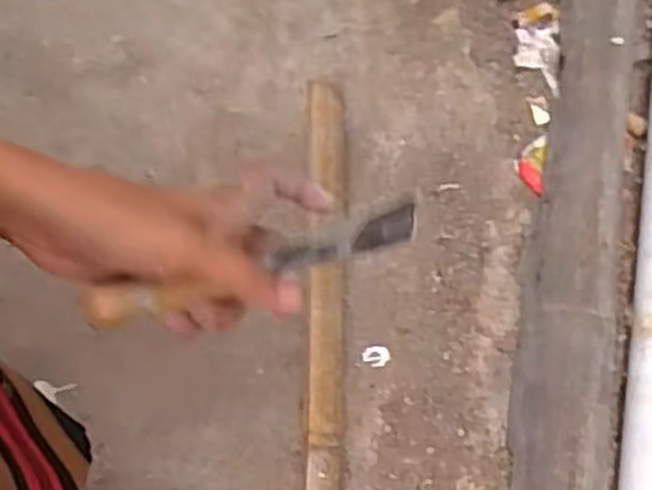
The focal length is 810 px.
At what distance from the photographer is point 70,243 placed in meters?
0.350

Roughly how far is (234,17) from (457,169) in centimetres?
22.8

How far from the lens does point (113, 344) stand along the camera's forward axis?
24.13 inches

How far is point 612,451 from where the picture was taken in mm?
592

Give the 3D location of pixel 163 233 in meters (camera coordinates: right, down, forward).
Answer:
(-0.068, -0.003, 0.343)

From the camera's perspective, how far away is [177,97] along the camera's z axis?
70.0 cm

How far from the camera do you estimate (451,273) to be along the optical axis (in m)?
0.651

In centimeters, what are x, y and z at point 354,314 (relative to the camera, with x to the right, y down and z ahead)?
(2.2, 5.7, 63.5)

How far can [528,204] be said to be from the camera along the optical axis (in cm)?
67.6

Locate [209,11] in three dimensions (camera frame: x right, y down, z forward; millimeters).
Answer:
(-99, -190, 721)

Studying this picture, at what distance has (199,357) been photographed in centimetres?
61.7

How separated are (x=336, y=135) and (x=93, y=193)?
332 millimetres

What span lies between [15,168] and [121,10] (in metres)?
0.401

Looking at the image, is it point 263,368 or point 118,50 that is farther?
point 118,50

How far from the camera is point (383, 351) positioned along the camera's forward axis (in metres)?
0.628

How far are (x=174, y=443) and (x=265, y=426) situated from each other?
71mm

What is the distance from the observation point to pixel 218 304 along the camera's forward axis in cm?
39.4

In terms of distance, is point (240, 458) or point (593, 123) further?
point (593, 123)

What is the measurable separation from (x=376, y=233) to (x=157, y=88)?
13.59 inches

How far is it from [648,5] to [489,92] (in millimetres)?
158
